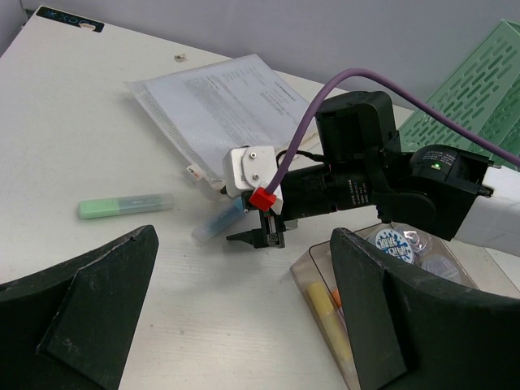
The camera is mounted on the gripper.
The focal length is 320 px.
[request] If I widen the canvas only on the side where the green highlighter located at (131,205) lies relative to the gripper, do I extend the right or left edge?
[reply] left
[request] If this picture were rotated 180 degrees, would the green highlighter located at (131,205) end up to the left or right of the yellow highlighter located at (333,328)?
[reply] right
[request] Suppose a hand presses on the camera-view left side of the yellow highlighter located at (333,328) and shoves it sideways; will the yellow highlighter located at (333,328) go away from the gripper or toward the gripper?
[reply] away from the gripper
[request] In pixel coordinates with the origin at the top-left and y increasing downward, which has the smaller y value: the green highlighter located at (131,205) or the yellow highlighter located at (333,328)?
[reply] the green highlighter
